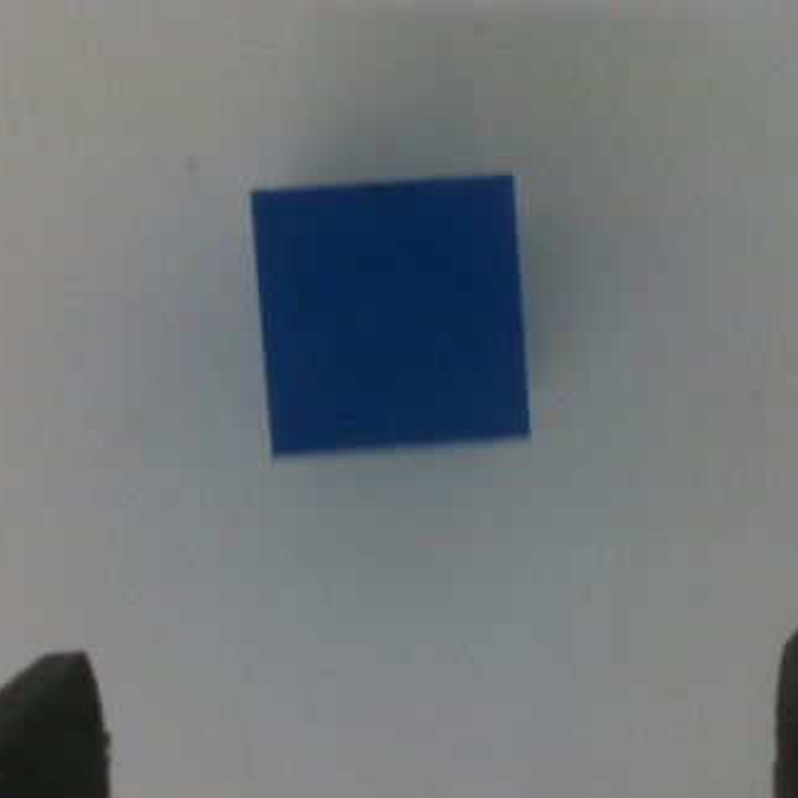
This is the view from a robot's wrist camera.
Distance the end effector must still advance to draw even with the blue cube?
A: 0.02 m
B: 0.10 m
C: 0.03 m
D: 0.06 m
B

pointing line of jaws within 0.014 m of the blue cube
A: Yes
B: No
B

